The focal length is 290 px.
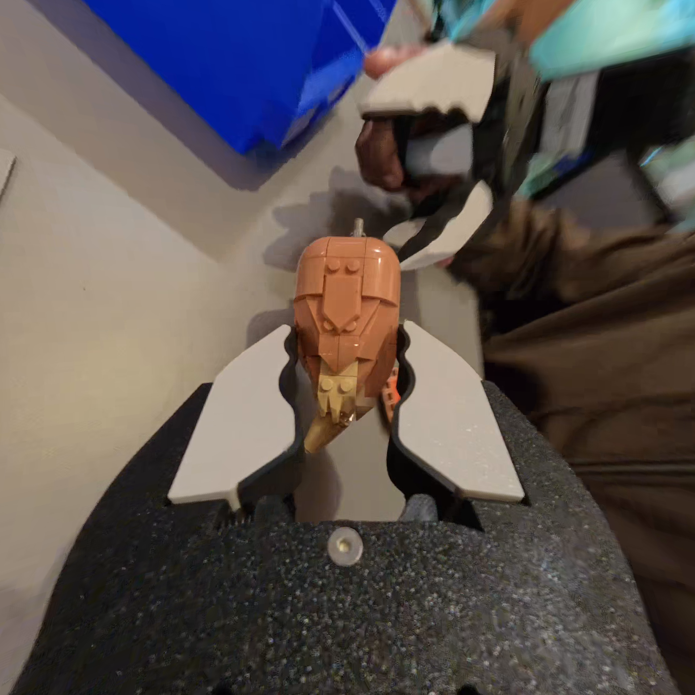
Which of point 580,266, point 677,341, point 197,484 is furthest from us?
point 580,266

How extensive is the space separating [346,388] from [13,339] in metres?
0.119

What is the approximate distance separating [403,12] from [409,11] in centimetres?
17.2

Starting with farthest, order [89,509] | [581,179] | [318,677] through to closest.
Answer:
[581,179] > [89,509] > [318,677]

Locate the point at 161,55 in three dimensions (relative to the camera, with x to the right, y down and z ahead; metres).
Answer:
(-0.106, -0.166, 0.166)

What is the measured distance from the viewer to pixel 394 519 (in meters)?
0.189

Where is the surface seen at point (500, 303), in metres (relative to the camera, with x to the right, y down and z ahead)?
(0.217, -0.062, 0.413)

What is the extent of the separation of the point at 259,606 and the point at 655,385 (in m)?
0.354

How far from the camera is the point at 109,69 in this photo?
6.20 inches

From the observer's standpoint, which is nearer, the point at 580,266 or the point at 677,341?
the point at 677,341

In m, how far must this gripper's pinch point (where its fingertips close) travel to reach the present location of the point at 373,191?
0.235

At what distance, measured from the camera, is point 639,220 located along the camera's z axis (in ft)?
2.148

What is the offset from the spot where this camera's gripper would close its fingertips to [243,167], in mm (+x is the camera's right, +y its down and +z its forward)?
(-70, -114, 55)

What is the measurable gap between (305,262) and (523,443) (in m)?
0.100

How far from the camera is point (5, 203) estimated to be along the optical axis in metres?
0.112

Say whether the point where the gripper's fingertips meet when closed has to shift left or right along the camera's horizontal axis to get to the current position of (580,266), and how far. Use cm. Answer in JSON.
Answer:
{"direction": "right", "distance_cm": 27.0}

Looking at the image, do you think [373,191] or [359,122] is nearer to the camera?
[373,191]

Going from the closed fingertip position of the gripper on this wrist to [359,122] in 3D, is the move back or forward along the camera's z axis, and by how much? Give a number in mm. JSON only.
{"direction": "forward", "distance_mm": 198}

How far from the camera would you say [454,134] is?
193 millimetres

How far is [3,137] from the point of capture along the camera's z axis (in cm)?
11.8

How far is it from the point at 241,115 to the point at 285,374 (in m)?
0.174

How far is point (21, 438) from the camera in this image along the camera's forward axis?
0.095 m

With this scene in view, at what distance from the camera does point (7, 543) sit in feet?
0.285

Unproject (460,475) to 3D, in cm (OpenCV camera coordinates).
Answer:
(2.5, 2.9, 6.5)

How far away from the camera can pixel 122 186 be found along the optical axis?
0.142 meters

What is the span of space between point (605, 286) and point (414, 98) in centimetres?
33.4

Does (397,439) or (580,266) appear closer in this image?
(397,439)
